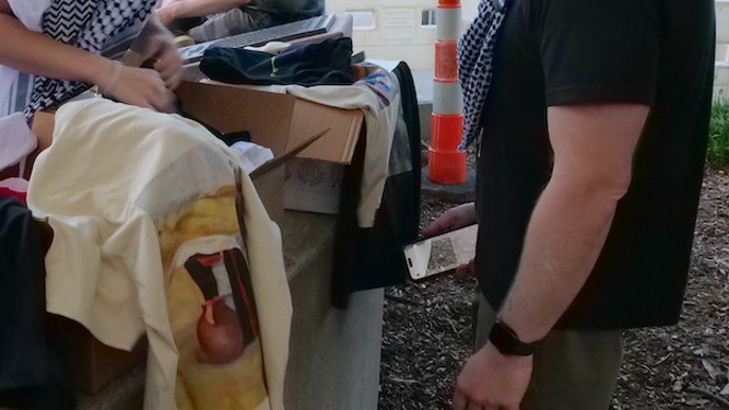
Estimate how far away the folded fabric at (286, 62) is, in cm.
249.0
